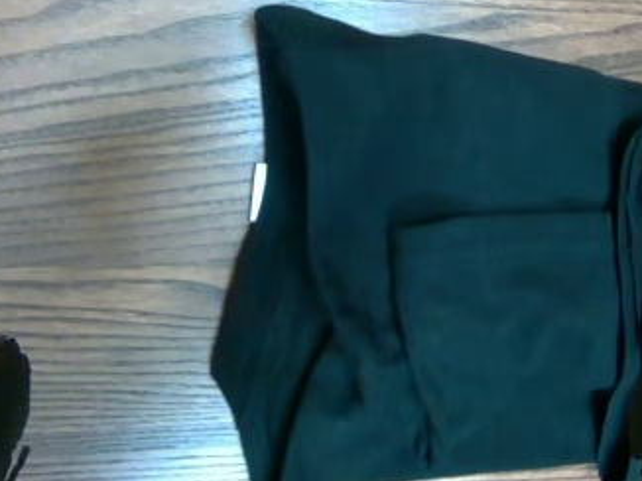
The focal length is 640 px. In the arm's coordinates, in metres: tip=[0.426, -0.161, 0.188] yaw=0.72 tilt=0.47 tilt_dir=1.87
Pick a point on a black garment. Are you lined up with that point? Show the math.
Black garment: at (536, 217)
Going straight down, the gripper lands at: (245, 209)
Offset right in the image ≈ 0.134 m
Offset up in the image ≈ -0.003 m
Image right, in the arm's axes = (cos(yaw), sin(yaw)) = (cos(0.72), sin(0.72)) = (0.752, 0.659)
Image up, in the arm's axes = (-sin(yaw), cos(yaw)) = (-0.659, 0.752)
Move = offset right × image right + offset up × image up = 0.134 × (0.752, 0.659) + (-0.003) × (-0.659, 0.752) = (0.103, 0.086) m
Goal = tip + move = (0.426, -0.161) + (0.103, 0.086) = (0.529, -0.075) m
Length of the move = √(0.103² + 0.086²) = 0.134 m
Lined up (within 0.02 m)? 0.134 ≥ 0.02, so no
